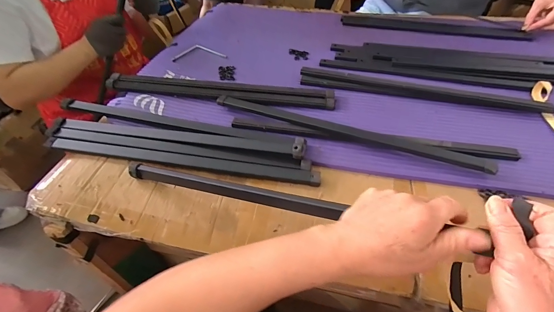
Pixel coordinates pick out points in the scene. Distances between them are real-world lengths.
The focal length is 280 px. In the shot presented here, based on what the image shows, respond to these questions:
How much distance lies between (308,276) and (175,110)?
1.379 ft

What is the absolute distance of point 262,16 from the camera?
0.846 meters

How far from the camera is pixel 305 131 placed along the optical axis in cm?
48.4

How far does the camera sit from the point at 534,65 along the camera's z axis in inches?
23.86

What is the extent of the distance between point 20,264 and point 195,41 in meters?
1.059

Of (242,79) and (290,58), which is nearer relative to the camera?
(242,79)

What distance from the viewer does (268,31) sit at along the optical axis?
2.547ft

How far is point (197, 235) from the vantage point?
15.08 inches

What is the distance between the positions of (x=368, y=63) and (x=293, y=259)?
1.792 ft

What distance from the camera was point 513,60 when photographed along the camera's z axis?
62.5cm

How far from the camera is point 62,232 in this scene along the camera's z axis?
0.407m

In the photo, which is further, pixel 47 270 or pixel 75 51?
pixel 47 270

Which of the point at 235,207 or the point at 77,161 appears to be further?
the point at 77,161

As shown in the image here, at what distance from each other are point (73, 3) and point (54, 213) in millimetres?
634

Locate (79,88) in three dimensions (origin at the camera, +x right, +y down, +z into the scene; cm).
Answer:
(-58.0, -19.9, 82.9)

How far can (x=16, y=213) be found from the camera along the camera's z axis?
1.131m

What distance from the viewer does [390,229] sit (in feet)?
0.743

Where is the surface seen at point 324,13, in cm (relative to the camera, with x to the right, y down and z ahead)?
(14.6, -43.9, 86.9)

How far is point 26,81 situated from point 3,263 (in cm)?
73.8

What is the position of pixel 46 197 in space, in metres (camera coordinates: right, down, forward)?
(-0.341, 0.061, 0.417)

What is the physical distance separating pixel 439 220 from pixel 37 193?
524 mm

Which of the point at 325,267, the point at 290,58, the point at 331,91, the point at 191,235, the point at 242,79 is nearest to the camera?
the point at 325,267

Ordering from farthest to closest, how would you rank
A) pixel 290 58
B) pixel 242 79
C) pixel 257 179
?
pixel 290 58
pixel 242 79
pixel 257 179
